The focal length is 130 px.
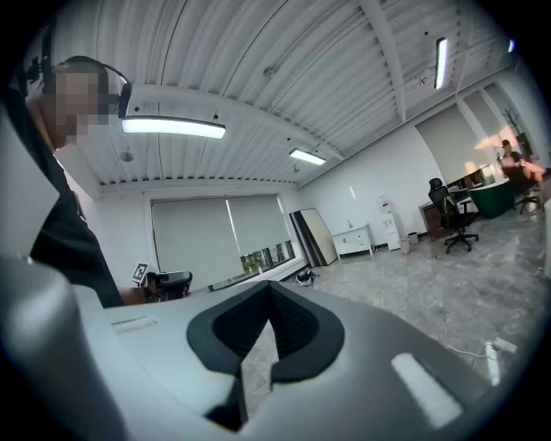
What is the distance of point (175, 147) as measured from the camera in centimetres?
166.2

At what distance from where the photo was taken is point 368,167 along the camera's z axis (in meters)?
3.02

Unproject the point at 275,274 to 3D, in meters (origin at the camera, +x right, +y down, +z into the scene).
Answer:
(0.085, 1.501, 3.273)

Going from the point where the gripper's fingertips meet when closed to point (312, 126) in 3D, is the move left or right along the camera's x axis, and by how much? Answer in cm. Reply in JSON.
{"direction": "right", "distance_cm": 76.1}

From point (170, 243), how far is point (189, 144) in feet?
6.44

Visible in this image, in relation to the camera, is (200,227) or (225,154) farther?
(200,227)

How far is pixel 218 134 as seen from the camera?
1.41 meters

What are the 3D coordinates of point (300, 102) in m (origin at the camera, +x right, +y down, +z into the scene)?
(0.416, -1.745, 1.578)

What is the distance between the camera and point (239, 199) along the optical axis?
140.62 inches

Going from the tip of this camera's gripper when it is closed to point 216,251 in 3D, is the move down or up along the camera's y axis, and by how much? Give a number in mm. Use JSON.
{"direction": "down", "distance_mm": 715}

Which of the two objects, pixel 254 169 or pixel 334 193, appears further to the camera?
pixel 334 193

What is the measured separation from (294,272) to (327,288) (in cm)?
152.5

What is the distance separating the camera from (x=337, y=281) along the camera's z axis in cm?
228.2

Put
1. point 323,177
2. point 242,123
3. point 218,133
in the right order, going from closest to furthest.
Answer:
point 218,133, point 242,123, point 323,177

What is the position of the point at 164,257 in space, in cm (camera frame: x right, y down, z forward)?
(-218.5, 79.5, 210.9)

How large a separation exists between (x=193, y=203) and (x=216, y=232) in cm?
87.7

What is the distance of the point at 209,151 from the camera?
2.05 meters

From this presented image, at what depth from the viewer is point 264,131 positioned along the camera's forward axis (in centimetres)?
201.4

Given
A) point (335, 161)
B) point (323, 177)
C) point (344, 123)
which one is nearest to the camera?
point (344, 123)

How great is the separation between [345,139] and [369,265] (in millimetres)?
3044

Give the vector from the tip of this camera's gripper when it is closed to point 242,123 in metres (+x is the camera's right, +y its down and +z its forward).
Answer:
(-0.459, -1.498, 1.612)

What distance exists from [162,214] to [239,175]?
80.67 inches

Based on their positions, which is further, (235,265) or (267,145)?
(235,265)

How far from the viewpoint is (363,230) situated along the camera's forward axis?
9.789 feet

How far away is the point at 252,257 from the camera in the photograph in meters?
3.38

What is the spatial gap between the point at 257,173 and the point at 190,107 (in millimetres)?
2311

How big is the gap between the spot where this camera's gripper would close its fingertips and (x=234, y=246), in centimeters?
318.8
